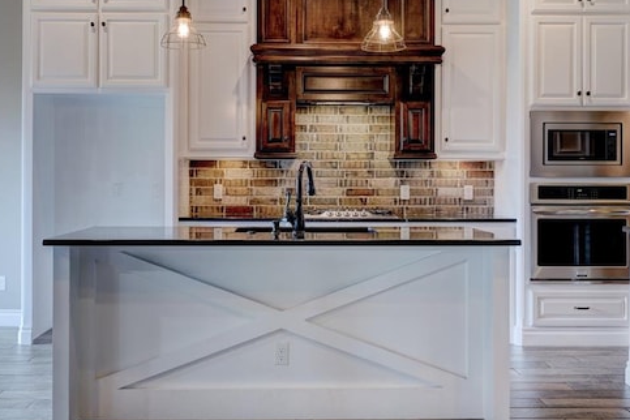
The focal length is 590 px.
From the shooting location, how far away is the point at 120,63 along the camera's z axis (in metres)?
4.42

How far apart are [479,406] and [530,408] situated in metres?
0.42

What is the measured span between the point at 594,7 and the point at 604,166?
1236 millimetres

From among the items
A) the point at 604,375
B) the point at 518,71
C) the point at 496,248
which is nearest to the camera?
the point at 496,248

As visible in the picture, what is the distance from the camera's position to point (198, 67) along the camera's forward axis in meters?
4.71

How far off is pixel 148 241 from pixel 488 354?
5.61 feet

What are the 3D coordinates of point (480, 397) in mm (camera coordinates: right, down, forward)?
(820, 927, 3010)

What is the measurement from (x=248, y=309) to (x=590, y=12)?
142 inches

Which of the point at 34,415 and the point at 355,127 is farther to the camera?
the point at 355,127

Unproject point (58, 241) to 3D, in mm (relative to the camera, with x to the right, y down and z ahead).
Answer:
(-1180, 146, 2689)

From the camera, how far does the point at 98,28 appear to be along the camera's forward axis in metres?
4.40

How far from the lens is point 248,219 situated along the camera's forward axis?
15.4 ft

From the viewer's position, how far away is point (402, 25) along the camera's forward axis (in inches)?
188

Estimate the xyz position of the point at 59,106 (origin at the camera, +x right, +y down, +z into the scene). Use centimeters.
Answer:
(-211, -86, 480)

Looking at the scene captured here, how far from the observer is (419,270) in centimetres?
294

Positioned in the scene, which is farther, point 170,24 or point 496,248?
point 170,24

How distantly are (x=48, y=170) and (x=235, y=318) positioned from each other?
266 centimetres

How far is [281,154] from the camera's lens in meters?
4.81

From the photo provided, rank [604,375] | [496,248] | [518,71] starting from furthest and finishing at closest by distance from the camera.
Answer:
[518,71], [604,375], [496,248]

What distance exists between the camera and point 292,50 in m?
4.64

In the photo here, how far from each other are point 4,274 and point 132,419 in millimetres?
2640

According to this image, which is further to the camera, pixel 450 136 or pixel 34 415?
pixel 450 136

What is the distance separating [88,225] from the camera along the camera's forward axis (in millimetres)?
4999
